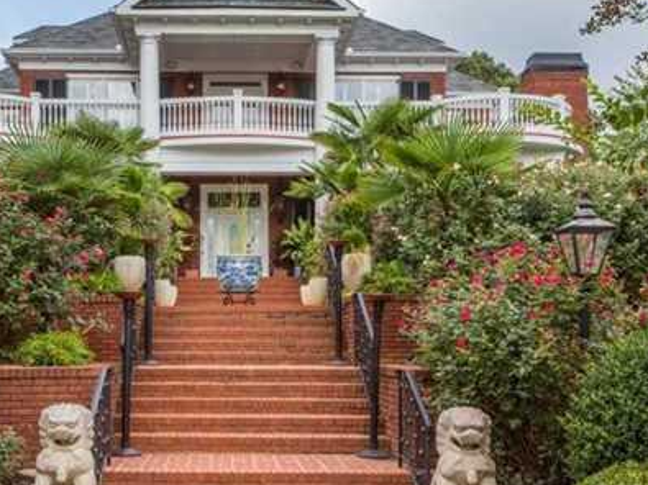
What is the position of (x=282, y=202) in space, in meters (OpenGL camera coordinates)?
(-0.82, 0.80, -20.56)

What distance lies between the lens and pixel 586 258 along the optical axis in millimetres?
7228

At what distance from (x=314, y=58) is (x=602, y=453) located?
15.6 meters

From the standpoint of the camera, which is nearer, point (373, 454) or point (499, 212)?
point (373, 454)

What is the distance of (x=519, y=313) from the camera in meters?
7.88

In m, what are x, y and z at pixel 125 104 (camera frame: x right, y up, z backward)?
(-3.81, 2.67, -19.58)

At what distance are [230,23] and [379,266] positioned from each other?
30.6ft

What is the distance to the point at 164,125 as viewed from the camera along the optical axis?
64.2 feet

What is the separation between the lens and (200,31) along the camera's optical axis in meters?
19.6

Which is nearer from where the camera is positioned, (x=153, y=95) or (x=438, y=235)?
(x=438, y=235)

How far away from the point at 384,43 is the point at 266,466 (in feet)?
51.0

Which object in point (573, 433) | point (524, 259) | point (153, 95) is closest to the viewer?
point (573, 433)

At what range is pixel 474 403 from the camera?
26.1 ft

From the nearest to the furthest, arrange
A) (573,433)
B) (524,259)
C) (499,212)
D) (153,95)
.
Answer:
(573,433) < (524,259) < (499,212) < (153,95)

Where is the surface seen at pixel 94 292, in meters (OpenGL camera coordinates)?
(-2.51, -0.55, -11.16)

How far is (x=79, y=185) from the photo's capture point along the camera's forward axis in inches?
437

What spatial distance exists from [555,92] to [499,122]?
397 centimetres

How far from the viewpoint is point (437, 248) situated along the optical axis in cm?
1080

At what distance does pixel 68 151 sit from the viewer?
1098 cm

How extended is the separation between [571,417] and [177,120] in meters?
13.7

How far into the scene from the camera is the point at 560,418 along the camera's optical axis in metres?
7.04

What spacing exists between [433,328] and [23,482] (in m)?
3.59

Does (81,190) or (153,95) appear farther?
(153,95)
